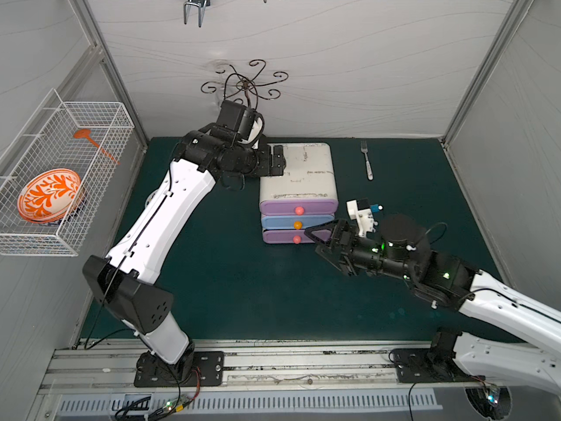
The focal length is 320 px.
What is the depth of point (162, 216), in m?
0.462
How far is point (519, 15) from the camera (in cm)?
88.4
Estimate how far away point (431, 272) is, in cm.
52.4
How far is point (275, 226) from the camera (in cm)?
88.4
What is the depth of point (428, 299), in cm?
51.7
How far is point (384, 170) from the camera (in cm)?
114.3
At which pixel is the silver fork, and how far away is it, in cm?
(363, 144), 121.8 cm
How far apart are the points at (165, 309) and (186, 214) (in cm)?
14.3
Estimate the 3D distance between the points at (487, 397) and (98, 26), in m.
1.362
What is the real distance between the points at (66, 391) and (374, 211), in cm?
79.0
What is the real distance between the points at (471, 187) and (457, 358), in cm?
69.1
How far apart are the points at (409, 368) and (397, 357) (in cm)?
3.4
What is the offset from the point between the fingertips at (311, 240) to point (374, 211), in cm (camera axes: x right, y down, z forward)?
12.6, -6.3, -1.6
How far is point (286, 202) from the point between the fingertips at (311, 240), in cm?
14.8
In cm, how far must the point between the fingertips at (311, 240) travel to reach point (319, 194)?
15.3
